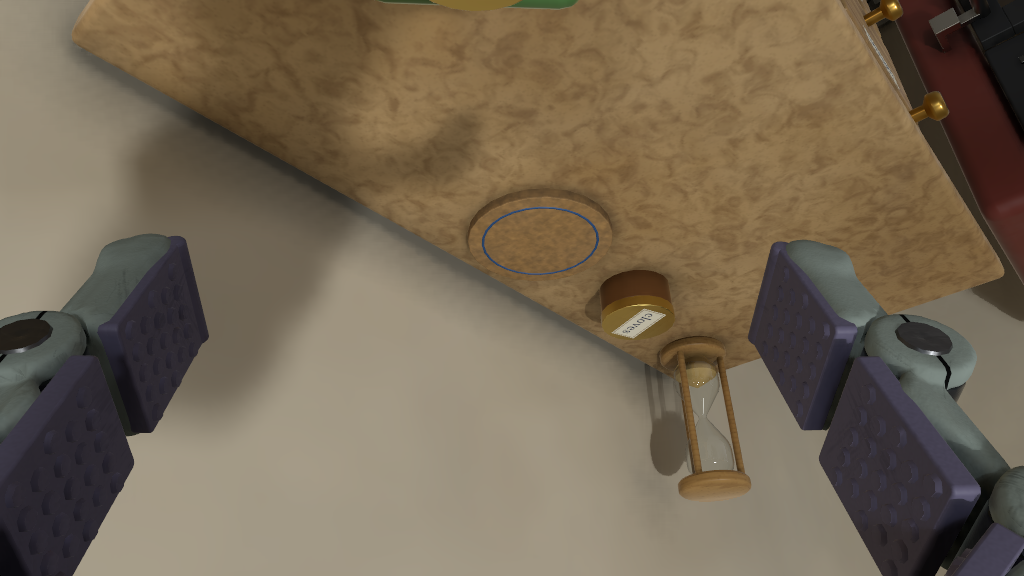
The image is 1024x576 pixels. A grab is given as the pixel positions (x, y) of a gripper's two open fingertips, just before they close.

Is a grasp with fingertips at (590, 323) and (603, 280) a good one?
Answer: No

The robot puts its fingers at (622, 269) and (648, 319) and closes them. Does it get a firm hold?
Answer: Yes

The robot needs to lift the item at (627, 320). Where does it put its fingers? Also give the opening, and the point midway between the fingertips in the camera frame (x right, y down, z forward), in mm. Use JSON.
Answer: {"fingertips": [[584, 301], [685, 289]], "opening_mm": 74, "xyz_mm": [91, 6, 544]}

